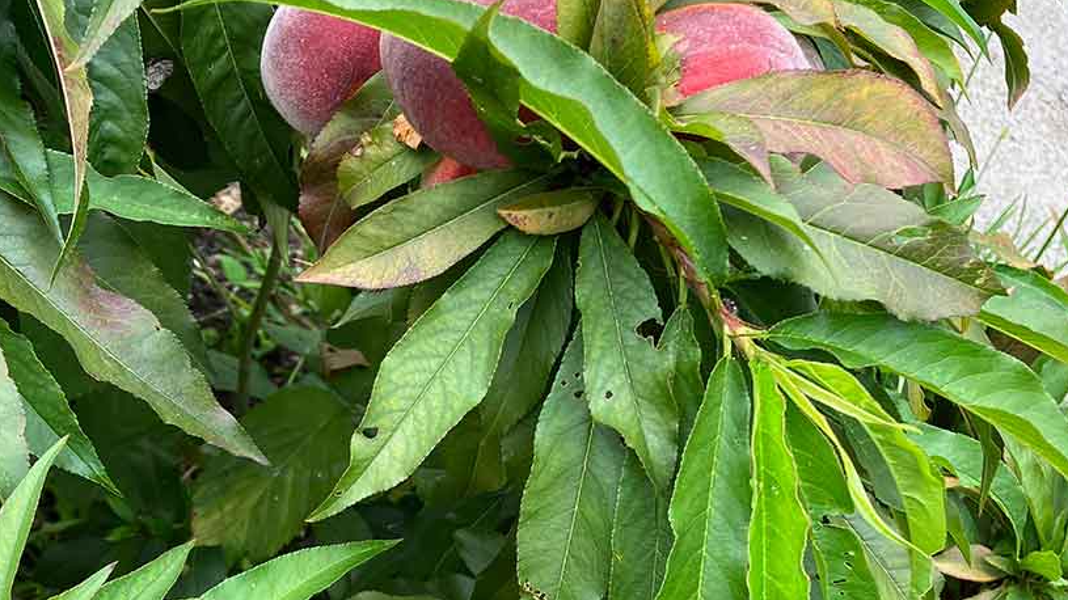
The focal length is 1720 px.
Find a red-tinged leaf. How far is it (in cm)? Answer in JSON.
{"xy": [839, 122], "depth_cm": 51.0}
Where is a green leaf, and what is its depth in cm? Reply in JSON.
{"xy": [549, 96], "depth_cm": 46.9}
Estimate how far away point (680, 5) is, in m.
0.54
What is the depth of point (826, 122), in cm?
51.0
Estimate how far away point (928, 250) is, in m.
0.52
